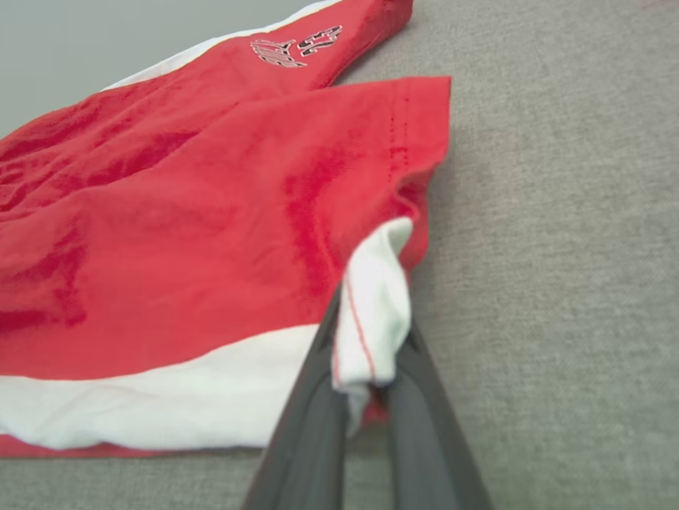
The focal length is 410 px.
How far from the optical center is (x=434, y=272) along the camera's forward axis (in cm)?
12.1

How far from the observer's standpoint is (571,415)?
8.7cm

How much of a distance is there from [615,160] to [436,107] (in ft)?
0.190

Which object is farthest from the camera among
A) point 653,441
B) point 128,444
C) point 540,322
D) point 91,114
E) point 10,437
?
point 91,114

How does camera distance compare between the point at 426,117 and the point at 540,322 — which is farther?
the point at 426,117

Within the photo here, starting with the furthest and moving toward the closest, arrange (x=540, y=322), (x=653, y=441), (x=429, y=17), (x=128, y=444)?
1. (x=429, y=17)
2. (x=128, y=444)
3. (x=540, y=322)
4. (x=653, y=441)

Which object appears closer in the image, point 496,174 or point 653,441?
point 653,441

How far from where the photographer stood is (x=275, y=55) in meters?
0.247

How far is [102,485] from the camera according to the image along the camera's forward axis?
5.08 inches

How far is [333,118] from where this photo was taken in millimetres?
139

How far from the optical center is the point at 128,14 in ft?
2.256

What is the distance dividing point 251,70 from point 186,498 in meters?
0.216

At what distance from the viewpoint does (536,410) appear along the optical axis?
3.55 inches

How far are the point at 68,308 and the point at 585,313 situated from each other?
0.589 ft

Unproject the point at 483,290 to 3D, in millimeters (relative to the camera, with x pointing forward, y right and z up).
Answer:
(112, 41, -10)

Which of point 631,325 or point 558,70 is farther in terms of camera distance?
point 558,70

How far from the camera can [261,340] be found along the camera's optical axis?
122mm

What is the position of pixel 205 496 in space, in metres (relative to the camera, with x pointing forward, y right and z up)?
(0.113, -0.037, -0.067)

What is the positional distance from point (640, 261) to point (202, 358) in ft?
0.421

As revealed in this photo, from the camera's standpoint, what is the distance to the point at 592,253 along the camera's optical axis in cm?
10.5

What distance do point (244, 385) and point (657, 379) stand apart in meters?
0.104

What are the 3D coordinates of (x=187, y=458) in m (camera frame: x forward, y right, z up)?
(0.124, -0.045, -0.061)

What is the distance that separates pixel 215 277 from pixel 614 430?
12.3 cm
